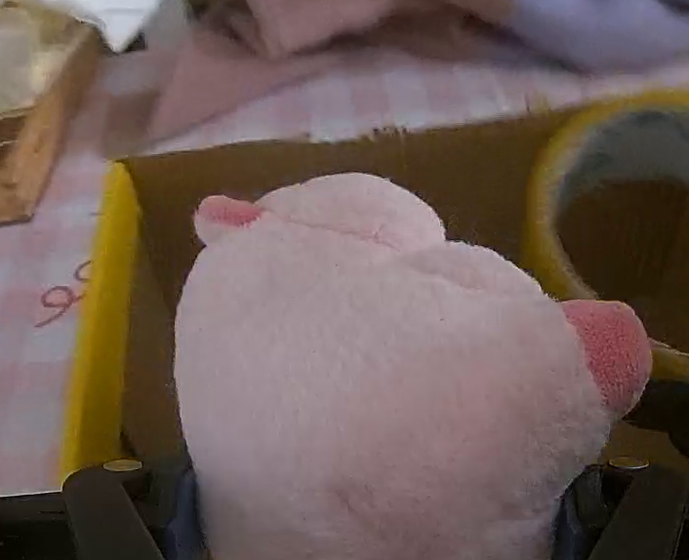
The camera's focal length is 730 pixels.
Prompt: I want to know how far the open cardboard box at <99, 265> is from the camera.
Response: 8.4 inches

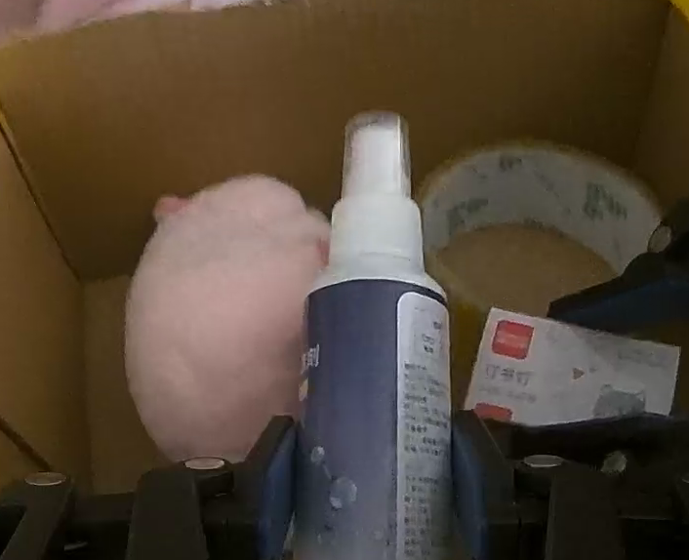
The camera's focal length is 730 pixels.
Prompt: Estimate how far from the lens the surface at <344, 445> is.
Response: 5.1 inches

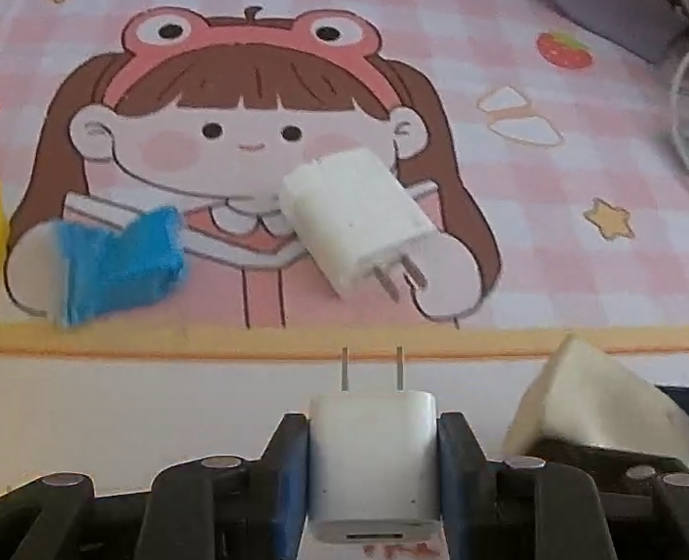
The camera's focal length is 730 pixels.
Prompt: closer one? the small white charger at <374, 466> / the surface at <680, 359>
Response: The small white charger at <374, 466>

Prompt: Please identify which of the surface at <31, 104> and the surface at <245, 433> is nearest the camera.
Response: The surface at <245, 433>

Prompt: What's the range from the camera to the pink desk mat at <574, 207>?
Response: 13.0 inches

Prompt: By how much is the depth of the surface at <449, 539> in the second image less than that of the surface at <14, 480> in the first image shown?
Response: 6.5 inches

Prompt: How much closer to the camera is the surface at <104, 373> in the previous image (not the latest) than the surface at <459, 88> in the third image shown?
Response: 4.6 inches

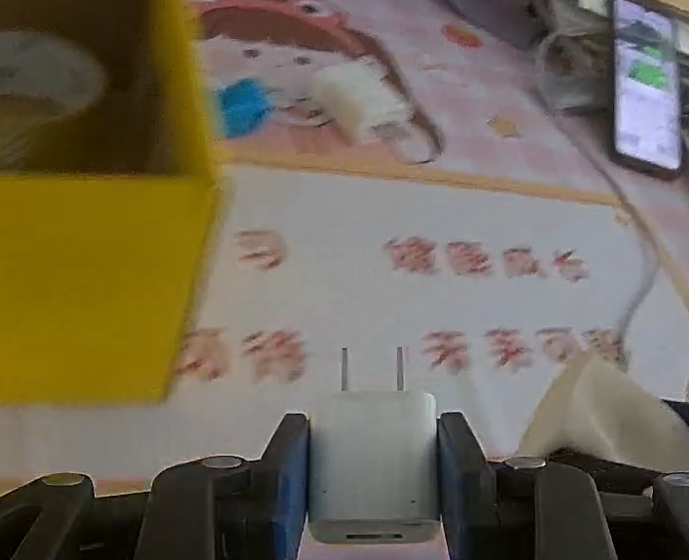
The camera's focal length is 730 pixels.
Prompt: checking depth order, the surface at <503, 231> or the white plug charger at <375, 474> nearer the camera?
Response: The white plug charger at <375, 474>

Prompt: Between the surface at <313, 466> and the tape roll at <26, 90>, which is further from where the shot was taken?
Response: The tape roll at <26, 90>

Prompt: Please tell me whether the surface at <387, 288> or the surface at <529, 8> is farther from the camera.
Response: The surface at <529, 8>

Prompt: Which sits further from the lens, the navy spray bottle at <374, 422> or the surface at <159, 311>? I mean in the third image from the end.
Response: The surface at <159, 311>

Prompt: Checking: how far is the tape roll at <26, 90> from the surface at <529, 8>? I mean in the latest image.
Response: 21.0 inches

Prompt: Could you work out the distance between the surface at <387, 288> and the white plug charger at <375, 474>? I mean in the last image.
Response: 9.6 inches

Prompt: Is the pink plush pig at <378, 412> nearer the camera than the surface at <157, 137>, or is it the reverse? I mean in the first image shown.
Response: The pink plush pig at <378, 412>

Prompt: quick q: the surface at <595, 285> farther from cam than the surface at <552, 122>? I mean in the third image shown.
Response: No

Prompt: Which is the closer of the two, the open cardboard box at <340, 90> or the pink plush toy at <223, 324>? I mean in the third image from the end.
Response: The pink plush toy

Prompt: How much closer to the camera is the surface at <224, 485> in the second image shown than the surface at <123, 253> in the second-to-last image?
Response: 6.0 inches

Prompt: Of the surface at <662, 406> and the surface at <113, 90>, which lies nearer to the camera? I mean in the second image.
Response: The surface at <662, 406>

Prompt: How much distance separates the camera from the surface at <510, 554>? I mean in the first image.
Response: 4.0 inches

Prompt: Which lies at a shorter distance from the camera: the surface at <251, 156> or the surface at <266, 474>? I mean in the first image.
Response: The surface at <266, 474>

